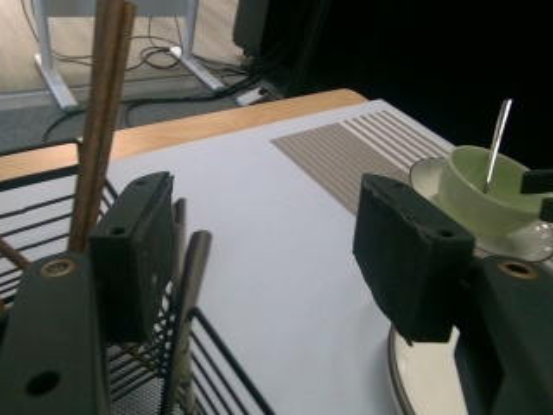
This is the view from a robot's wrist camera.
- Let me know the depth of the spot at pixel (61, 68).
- 173.5 cm
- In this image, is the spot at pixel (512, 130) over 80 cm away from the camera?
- Yep
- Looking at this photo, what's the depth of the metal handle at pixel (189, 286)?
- 15.3 cm
